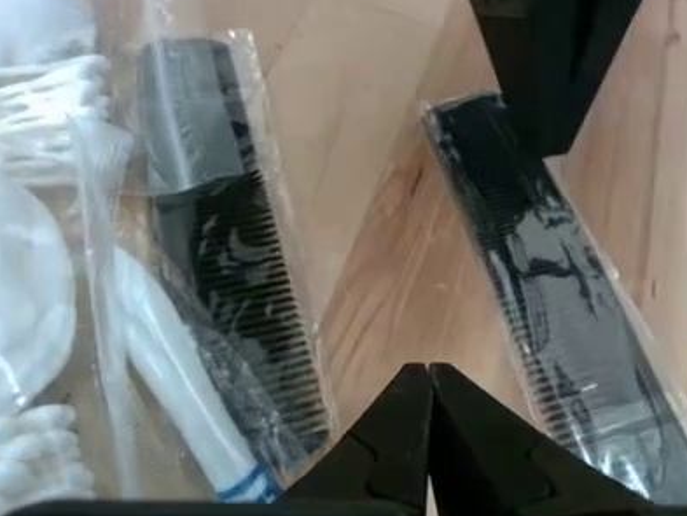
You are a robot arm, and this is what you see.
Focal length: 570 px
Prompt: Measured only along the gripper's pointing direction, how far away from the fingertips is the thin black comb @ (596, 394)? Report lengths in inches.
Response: 0.9 inches

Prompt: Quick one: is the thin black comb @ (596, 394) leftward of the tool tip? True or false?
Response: False

